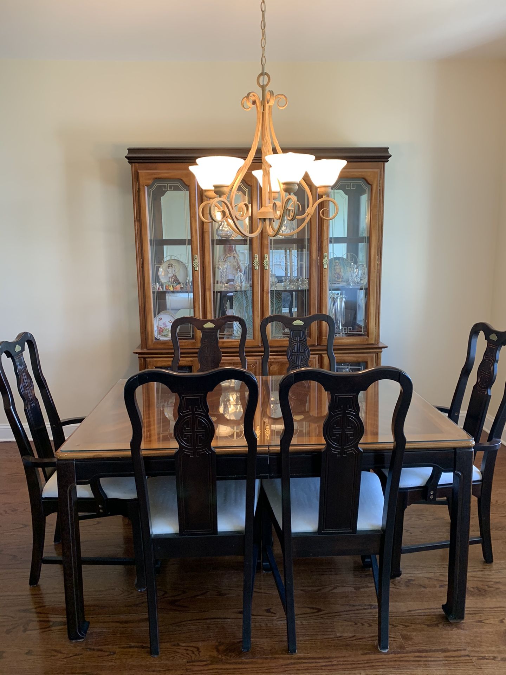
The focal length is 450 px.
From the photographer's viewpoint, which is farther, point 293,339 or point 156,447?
point 293,339

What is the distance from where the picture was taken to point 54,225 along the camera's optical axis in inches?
127

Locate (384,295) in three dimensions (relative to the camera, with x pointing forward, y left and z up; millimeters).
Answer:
(3426, -1010, 323)

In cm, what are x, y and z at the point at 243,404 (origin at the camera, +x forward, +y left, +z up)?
(208, 5, -31)

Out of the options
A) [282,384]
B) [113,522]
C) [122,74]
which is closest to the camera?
[282,384]

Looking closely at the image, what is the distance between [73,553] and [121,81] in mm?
2993

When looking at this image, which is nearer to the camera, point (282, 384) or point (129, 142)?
point (282, 384)

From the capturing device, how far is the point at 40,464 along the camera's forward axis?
5.76 feet

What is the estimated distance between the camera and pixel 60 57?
3.03 m

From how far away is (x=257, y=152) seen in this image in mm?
2832

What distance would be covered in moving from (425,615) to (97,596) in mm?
1310

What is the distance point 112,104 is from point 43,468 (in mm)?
2521

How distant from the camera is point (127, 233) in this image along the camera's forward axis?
10.7 ft

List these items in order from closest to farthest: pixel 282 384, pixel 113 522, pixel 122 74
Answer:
pixel 282 384 → pixel 113 522 → pixel 122 74

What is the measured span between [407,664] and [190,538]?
33.3 inches

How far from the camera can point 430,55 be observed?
3.06 metres

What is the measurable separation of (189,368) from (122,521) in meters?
1.06

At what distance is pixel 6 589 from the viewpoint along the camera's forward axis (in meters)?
1.86

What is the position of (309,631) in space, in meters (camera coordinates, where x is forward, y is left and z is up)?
(1.65, -0.21, -1.09)

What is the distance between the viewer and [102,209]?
322cm

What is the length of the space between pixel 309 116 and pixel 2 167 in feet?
7.24

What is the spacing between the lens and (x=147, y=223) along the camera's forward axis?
2959 mm
